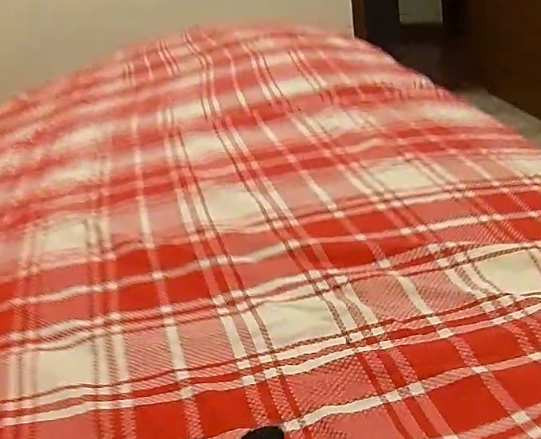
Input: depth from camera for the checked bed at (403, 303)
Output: 31.6cm
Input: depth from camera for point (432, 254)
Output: 35.9cm
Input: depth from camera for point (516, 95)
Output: 231.4cm
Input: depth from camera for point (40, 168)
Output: 64.9cm
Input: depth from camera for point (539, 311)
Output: 28.6cm
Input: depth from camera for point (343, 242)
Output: 38.7cm
